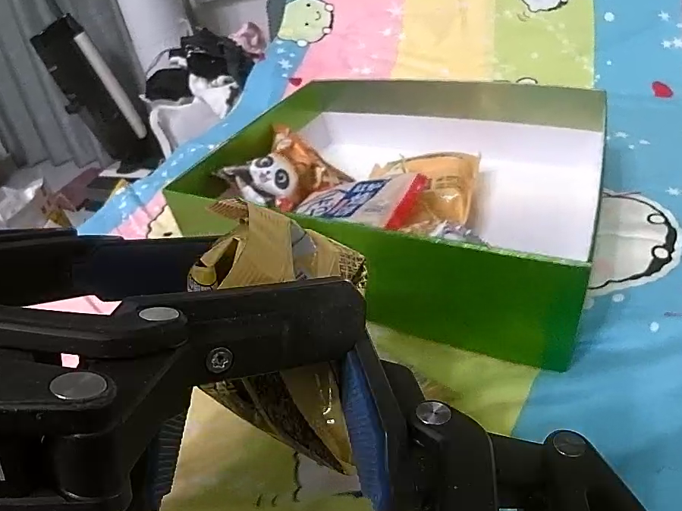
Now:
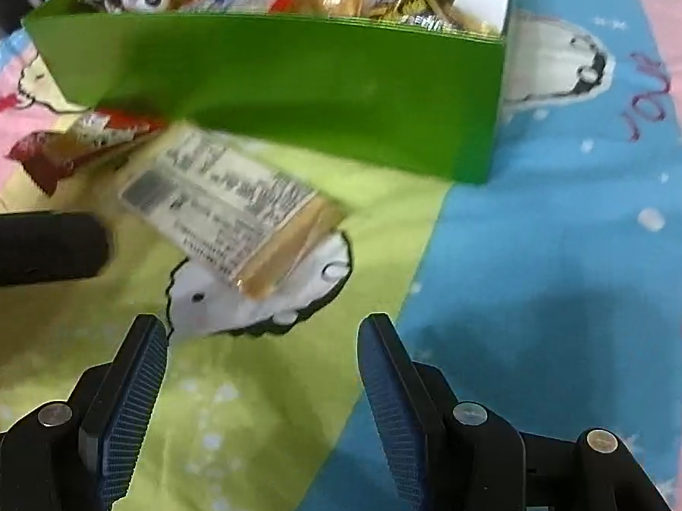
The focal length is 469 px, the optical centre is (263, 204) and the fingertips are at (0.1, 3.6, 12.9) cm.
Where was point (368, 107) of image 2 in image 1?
[473, 308]
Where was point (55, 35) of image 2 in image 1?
[193, 208]
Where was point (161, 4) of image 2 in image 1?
[290, 186]
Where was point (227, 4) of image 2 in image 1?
[355, 204]
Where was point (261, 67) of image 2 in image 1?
[386, 268]
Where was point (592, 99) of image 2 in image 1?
[663, 277]
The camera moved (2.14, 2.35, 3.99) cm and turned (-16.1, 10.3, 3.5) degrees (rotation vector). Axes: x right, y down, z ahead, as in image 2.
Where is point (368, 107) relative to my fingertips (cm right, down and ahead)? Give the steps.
Same point in image 1: (473, 308)
Lens distortion: too large to triangulate
Depth by eye ≈ 17.8 cm
Right of the camera ≈ 4.1 cm
Down from the camera ≈ -3.8 cm
Offset = (right, down, depth) − fingertips = (4.1, -3.8, 17.8) − (0.1, 3.6, 12.9) = (4.0, -7.4, 4.9) cm
Between the fingers? no
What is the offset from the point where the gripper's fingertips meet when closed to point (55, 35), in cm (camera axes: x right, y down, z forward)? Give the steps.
Same point in image 1: (193, 208)
Lens distortion: too large to triangulate
Depth by eye ≈ 24.1 cm
Right of the camera ≈ -12.1 cm
Down from the camera ≈ -9.8 cm
Offset = (right, down, depth) − fingertips = (-12.1, -9.8, 24.1) − (0.1, 3.6, 12.9) = (-12.2, -13.4, 11.2) cm
Between the fingers? no
